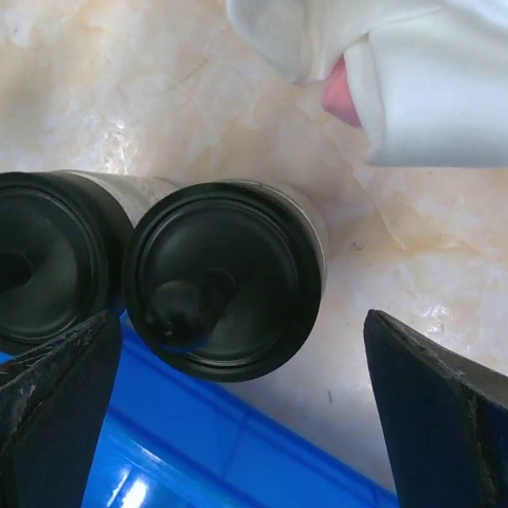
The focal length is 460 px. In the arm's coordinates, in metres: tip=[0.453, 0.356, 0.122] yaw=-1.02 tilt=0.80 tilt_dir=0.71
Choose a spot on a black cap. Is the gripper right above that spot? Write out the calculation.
Black cap: pixel (221, 265)
Going straight down, the gripper lands at: (242, 320)
Offset right in the picture ≈ -0.002 m
Offset up in the picture ≈ 0.019 m
Picture right, in the arm's axes = (cos(yaw), sin(yaw)) = (cos(-1.02), sin(-1.02)) = (0.523, -0.852)
Picture up, in the arm's axes = (-sin(yaw), cos(yaw)) = (0.852, 0.523)
Move = offset right × picture right + offset up × picture up = -0.002 × (0.523, -0.852) + 0.019 × (0.852, 0.523) = (0.015, 0.012) m
Target = tip + move = (0.453, 0.356) + (0.015, 0.012) = (0.468, 0.368) m
Length of the move = √(0.015² + 0.012²) = 0.019 m
Lined up (within 0.02 m)? 0.019 < 0.02, so yes
